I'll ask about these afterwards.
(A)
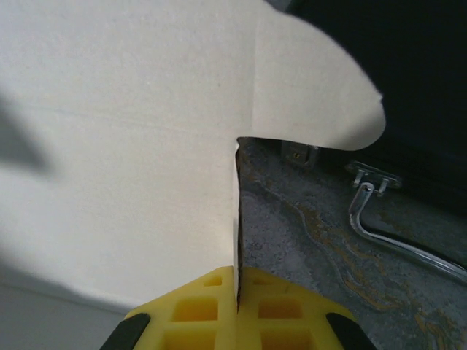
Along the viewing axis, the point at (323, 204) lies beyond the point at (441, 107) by 5.2 cm.
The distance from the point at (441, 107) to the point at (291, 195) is 10.7 cm.
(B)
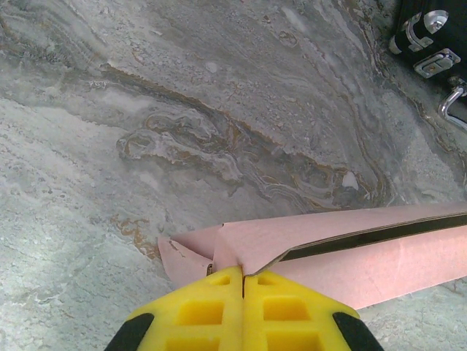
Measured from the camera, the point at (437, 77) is 35.0 cm away.
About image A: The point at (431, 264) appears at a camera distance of 17.5 cm.
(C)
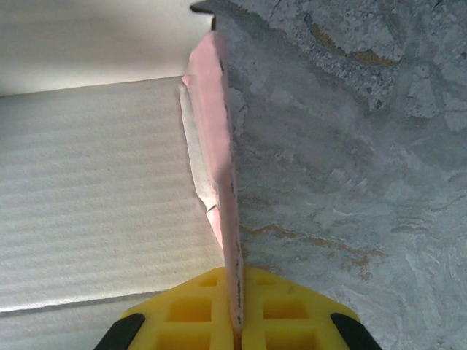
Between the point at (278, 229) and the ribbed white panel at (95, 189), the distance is 6.8 cm.
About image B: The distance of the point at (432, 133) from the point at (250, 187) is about 26.5 cm.
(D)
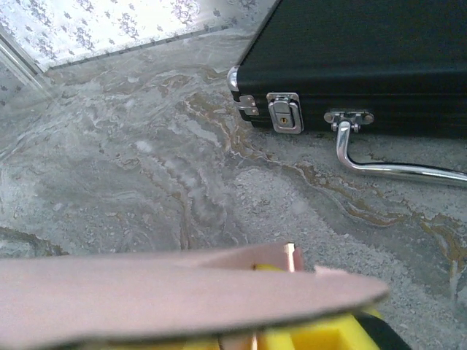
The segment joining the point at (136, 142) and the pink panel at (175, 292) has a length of 29.2 cm.
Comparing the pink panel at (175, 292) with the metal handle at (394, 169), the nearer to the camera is the pink panel.
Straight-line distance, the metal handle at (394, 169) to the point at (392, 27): 10.5 cm.
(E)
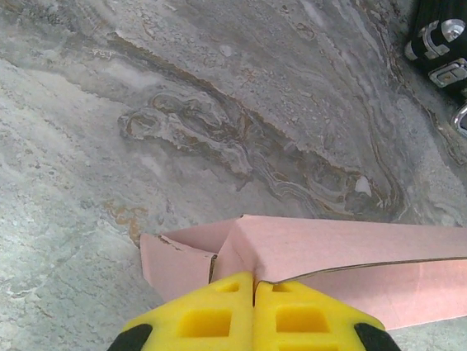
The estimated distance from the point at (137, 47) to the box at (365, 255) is 21.0 cm.
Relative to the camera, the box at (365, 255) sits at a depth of 10.8 cm.
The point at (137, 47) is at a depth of 23.6 cm.
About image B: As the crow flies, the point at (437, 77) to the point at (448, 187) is 13.7 cm.
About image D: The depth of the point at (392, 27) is 20.7 cm.
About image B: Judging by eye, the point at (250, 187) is 25.6 cm from the camera.
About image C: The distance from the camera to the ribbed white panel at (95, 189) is 9.9 cm.
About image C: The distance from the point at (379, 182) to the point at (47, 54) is 12.5 cm.
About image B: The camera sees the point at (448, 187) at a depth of 35.6 cm.
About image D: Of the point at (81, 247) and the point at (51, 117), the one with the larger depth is the point at (51, 117).
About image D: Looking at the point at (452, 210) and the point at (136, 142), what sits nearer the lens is the point at (452, 210).
